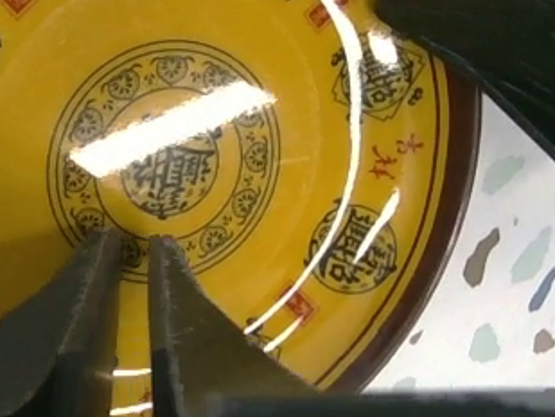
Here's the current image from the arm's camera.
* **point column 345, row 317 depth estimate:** 18.3 cm.
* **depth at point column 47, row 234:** 14.3 cm.
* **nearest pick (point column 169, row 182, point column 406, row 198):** Point column 169, row 182.
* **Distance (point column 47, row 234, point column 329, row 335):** 7.6 cm.
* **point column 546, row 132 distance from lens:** 16.2 cm.
